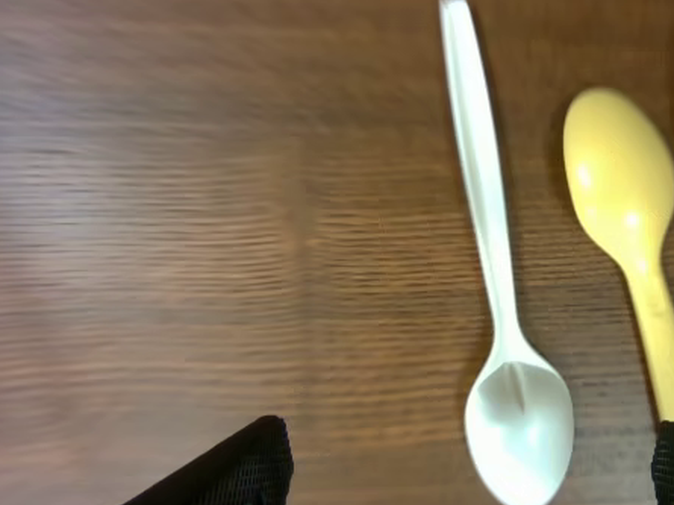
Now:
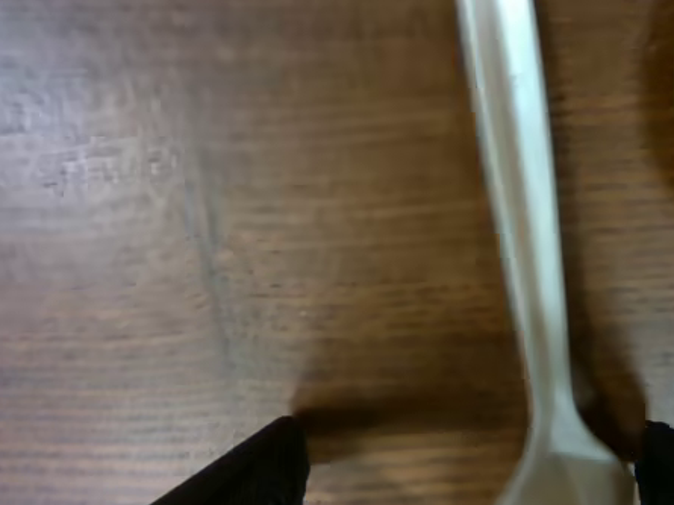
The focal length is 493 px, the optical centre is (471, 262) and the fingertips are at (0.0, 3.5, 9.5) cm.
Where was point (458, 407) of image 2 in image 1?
[447, 336]
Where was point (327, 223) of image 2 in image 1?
[375, 223]
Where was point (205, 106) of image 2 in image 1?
[309, 157]
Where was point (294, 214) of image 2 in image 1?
[356, 217]
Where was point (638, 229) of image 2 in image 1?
[549, 231]
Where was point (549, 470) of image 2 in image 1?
[503, 370]
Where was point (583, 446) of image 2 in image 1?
[523, 356]
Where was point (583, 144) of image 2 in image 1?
[519, 184]
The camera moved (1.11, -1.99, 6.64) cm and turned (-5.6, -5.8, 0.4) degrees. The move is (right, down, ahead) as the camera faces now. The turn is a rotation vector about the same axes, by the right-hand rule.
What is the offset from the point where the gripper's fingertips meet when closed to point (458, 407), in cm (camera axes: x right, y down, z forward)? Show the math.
Match in image 1: (447, 336)
Lens distortion: small
With the camera's turn undone = (447, 336) rotated by (5.6, 5.8, -0.4) degrees = (497, 287)
Disparity in y = 287 - 407 = -120 px
Pixels from centre = 287 - 262 = 25 px
Depth = (focal length * move down - pixels from centre * move ahead) / disparity = (493 * (-1.99) - 25 * 6.64) / (-120) = (-981.07 - 166) / (-120) = -1147.07 / (-120) = 9.6 cm
Right of the camera = (x - centre x) * depth / focal length = (458 - 471) * 9.6 / 493 = -0.3 cm
Down from the camera = (y - centre y) * depth / focal length = (407 - 262) * 9.6 / 493 = 2.8 cm
From the fingertips = (right, down, depth) - fingertips = (-0.3, 2.8, 9.6) - (0.0, 3.5, 9.5) = (-0.3, -0.7, 0.1) cm
Between the fingers? yes
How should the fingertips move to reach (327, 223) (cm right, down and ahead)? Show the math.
Match in image 1: (375, 223)
Lens distortion: small
With the camera's turn undone = (375, 223) rotated by (5.6, 5.8, -0.4) degrees = (425, 175)
Disparity in x = 425 - 327 = 98 px
Pixels from centre = 425 - 471 = -46 px
Depth = (focal length * move right - pixels from centre * move ahead) / disparity = (493 * 1.11 - (-46) * 6.64) / 98 = (547.23 - (-305.44)) / 98 = 852.67 / 98 = 8.7 cm
Right of the camera = (x - centre x) * depth / focal length = (327 - 471) * 8.7 / 493 = -2.5 cm
Down from the camera = (y - centre y) * depth / focal length = (223 - 262) * 8.7 / 493 = -0.7 cm
From the fingertips = (right, down, depth) - fingertips = (-2.5, -0.7, 8.7) - (0.0, 3.5, 9.5) = (-2.5, -4.2, -0.8) cm
Between the fingers? no
